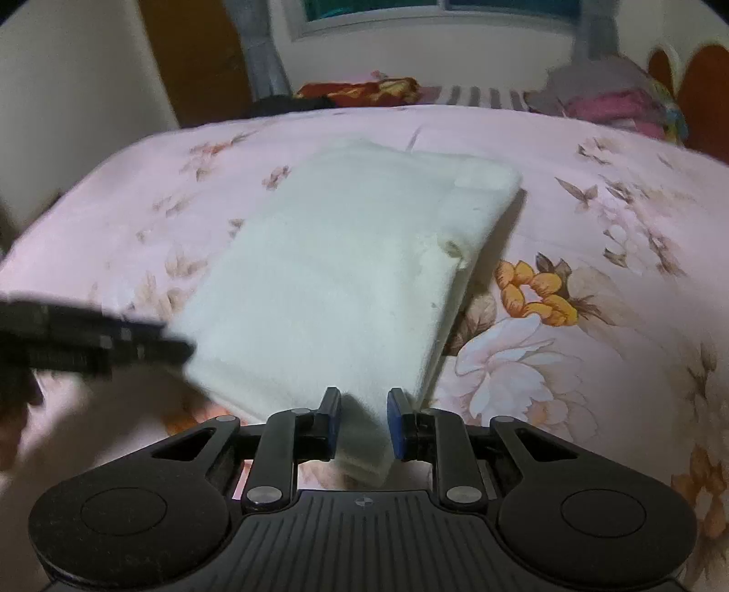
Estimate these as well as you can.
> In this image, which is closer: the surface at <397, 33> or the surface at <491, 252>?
surface at <491, 252>
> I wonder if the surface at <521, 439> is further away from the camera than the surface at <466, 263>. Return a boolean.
false
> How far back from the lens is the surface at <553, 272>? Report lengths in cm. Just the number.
21.4
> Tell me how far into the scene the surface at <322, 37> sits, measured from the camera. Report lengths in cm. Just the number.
141.7
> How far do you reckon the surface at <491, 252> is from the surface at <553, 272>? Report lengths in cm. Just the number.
4.8
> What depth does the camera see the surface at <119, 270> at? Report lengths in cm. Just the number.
31.0
